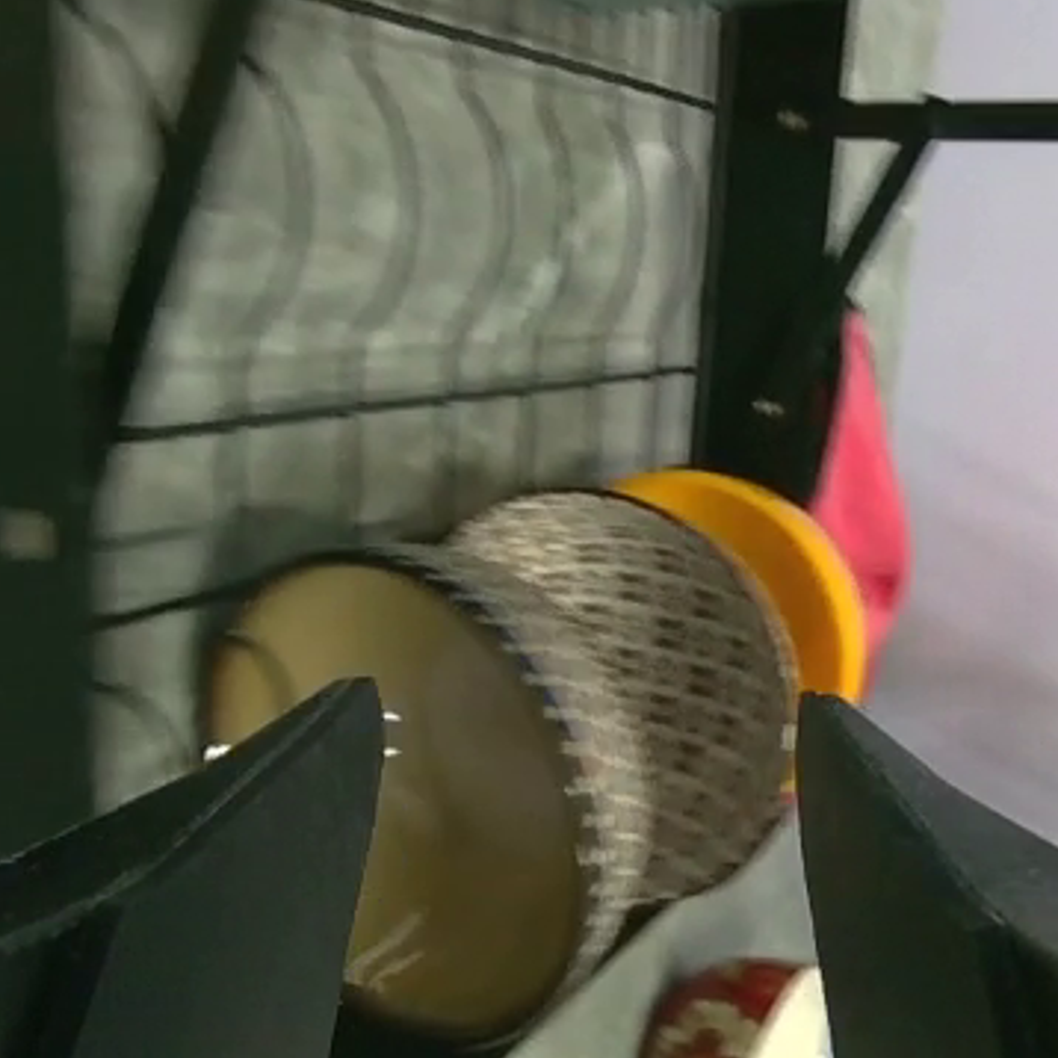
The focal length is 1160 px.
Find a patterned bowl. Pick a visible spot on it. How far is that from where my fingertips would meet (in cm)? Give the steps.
Where the fingertips would meet: pixel (588, 712), depth: about 14.9 cm
Patterned bowl: pixel (687, 639), depth: about 28.7 cm
Forward = object depth - fingertip depth = 28.7 - 14.9 = 13.8 cm
Right of the fingertips: about 1.9 cm
Down from the fingertips: about -0.2 cm
Straight-line distance = sqrt(forward^2 + right^2 + down^2) = sqrt(13.8^2 + 1.9^2 + (-0.2)^2) = 13.9 cm
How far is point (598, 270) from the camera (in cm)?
39.3
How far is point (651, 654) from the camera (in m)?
0.287
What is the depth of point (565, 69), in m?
0.352
